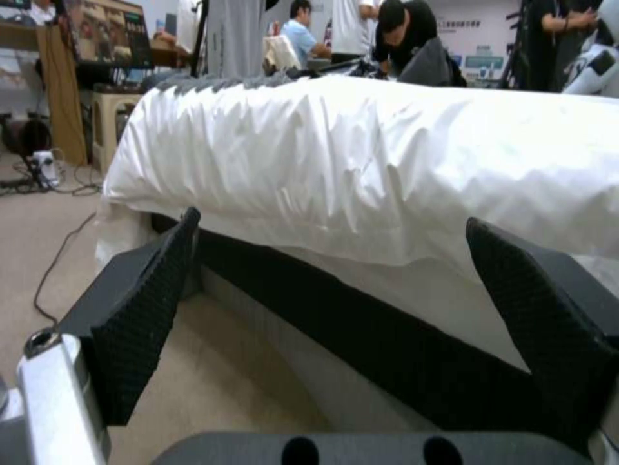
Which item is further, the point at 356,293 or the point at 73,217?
the point at 73,217

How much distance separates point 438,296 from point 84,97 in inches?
103.49

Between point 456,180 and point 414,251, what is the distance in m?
0.08

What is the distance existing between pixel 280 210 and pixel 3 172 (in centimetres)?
240.9

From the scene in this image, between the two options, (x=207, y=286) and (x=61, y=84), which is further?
(x=61, y=84)

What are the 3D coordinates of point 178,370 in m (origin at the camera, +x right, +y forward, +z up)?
(-0.342, 0.805, -0.257)

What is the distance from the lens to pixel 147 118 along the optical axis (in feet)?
2.66

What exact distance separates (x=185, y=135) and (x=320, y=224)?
1.298ft

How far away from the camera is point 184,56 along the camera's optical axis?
7.595ft

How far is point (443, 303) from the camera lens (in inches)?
16.76

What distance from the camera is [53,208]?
5.310 ft

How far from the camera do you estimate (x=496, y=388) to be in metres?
0.42

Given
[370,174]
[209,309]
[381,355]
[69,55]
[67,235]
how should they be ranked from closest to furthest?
[370,174] → [381,355] → [209,309] → [67,235] → [69,55]

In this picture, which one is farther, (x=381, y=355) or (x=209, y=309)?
(x=209, y=309)

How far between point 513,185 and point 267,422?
0.60 m

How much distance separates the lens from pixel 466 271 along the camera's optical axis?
34.4 centimetres

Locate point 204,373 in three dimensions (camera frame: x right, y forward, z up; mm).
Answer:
(-277, 802, -262)

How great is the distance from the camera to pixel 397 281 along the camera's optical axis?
46.7cm

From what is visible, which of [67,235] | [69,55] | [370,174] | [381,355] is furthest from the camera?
[69,55]

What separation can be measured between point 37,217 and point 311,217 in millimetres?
1680

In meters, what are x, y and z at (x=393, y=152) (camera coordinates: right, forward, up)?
(0.100, 0.396, 0.077)

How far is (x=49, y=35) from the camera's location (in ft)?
6.82

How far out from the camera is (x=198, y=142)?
665 millimetres
